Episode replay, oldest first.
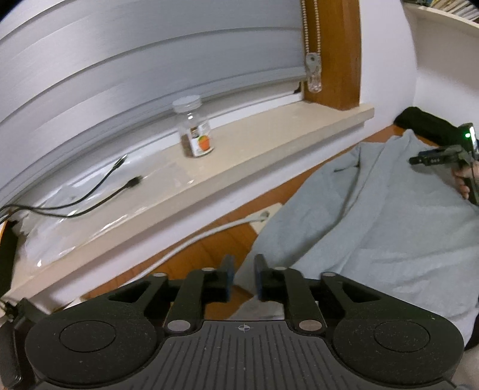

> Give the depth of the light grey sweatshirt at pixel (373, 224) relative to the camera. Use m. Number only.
0.326
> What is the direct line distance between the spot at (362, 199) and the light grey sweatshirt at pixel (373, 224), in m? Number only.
0.060
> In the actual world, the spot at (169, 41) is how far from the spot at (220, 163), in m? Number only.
0.205
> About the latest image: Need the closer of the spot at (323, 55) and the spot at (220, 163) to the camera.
spot at (220, 163)
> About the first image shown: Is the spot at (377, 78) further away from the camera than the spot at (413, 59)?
No
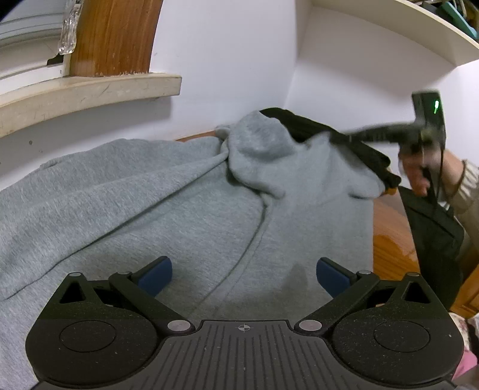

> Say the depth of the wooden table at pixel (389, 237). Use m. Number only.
0.262
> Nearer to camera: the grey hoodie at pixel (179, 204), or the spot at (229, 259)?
spot at (229, 259)
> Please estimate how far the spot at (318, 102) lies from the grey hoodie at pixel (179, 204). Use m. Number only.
0.656
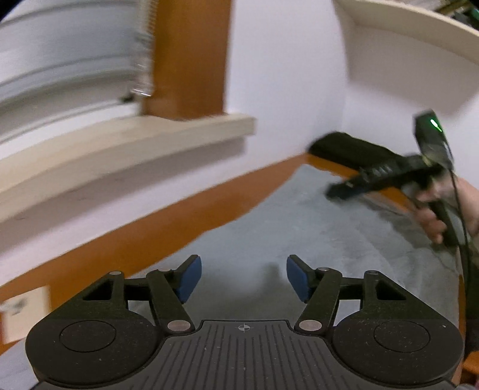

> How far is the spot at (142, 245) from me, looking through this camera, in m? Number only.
0.233
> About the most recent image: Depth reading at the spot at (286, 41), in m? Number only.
0.343
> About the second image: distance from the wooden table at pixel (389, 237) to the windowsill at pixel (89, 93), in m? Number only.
0.393
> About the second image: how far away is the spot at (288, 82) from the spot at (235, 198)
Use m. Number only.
0.597
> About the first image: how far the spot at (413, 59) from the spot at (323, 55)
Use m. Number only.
0.581
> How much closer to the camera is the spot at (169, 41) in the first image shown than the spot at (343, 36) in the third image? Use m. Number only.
0.246
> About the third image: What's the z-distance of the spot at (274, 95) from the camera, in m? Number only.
0.381
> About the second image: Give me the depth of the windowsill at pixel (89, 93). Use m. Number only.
0.158
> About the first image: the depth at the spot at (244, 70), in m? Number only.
0.340
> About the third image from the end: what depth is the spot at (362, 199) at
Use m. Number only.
0.369
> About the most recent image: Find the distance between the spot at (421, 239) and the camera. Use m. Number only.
0.253
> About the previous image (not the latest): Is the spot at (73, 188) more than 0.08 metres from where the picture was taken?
Yes
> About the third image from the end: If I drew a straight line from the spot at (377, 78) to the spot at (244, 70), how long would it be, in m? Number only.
0.408
